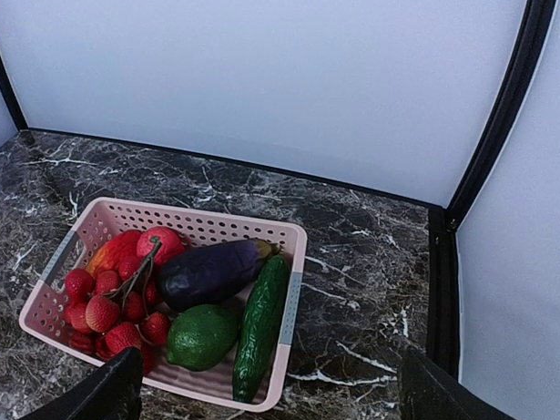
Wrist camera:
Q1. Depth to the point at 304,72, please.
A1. 447 mm

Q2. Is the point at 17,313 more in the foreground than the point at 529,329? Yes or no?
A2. no

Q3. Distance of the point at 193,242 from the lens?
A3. 405 mm

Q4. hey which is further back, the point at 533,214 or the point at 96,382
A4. the point at 533,214

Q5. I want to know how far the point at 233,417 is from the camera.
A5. 277 mm

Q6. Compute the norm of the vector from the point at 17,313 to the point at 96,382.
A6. 440 mm

